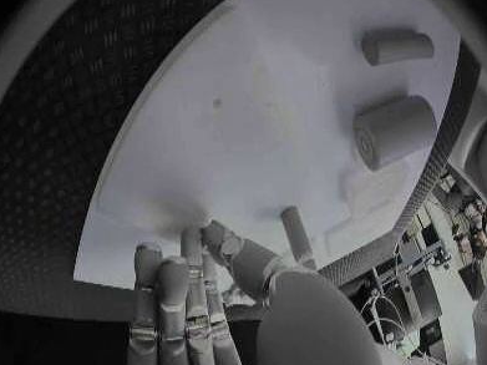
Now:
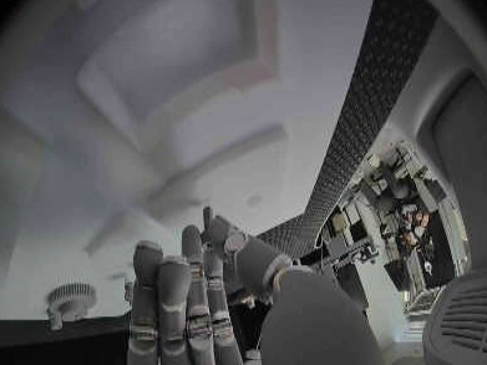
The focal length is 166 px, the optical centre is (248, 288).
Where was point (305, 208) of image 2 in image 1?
[392, 228]
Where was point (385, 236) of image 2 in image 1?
[457, 237]
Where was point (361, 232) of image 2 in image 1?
[433, 235]
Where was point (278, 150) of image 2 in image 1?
[387, 206]
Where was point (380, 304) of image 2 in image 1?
[454, 315]
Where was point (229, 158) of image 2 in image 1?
[369, 213]
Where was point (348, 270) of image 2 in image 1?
[422, 277]
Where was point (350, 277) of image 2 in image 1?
[424, 284]
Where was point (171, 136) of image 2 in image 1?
[354, 206]
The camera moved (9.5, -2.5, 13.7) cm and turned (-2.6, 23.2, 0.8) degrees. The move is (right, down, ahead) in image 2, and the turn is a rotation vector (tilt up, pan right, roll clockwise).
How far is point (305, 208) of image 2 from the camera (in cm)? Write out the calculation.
In image 1: (392, 228)
Lens distortion: too large to triangulate
Depth ≈ 24.9 cm
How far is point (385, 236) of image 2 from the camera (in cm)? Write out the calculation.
In image 1: (457, 237)
Lens distortion: too large to triangulate
Depth ≈ 207.6 cm
